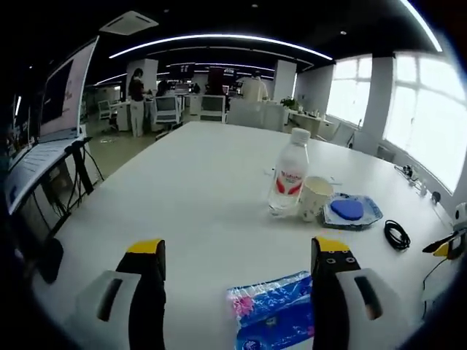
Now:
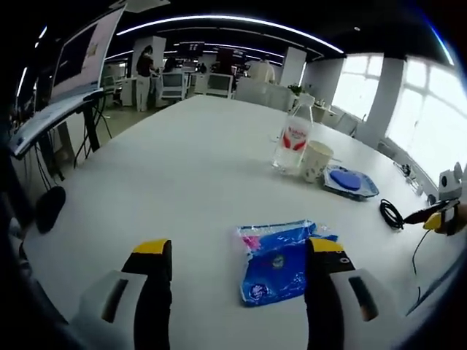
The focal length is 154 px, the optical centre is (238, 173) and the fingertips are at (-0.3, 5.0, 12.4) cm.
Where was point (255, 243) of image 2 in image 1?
[247, 304]
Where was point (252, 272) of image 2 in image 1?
[245, 333]
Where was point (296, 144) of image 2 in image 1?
[291, 188]
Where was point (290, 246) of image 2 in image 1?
[283, 309]
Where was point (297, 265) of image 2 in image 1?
[292, 320]
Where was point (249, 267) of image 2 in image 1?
[239, 334]
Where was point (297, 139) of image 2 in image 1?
[292, 183]
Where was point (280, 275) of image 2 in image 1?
[274, 332]
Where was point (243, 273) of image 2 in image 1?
[234, 340]
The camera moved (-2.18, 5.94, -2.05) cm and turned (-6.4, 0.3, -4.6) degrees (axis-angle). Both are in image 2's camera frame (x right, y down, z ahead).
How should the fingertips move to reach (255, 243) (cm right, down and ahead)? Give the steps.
In image 1: (247, 304)
Lens distortion: too large to triangulate
Depth ≈ 17.9 cm
Right of the camera ≈ 2.0 cm
Down from the camera ≈ 8.8 cm
Offset = (right, down, depth) - fingertips = (2.0, 8.8, 17.9) - (-0.3, 5.0, 12.4) = (2.3, 3.8, 5.5) cm
Is that point where the fingertips would close? no
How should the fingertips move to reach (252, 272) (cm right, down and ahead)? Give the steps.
In image 1: (245, 333)
Lens distortion: too large to triangulate
Depth ≈ 13.9 cm
Right of the camera ≈ 1.5 cm
Down from the camera ≈ 10.5 cm
Offset = (right, down, depth) - fingertips = (1.5, 10.5, 13.9) - (-0.3, 5.0, 12.4) = (1.8, 5.5, 1.5) cm
Is that point where the fingertips would close? no
